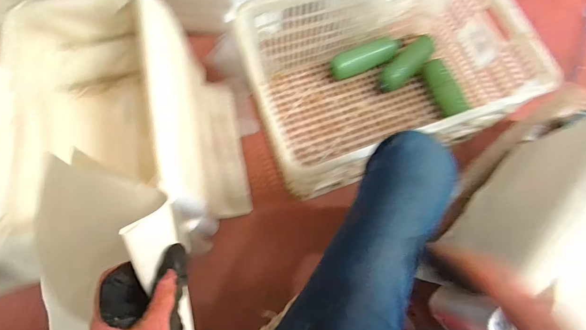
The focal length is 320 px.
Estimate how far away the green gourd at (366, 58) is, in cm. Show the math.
Endpoints: (330, 71), (402, 43)
Actual span ≈ 24.1 cm
Span in the image = √((402 − 330)² + (71 − 43)²) = 77 px
Depth = focal length × actual span ÷ span in the image = 320 × 24.1 ÷ 77 = 100.2 cm
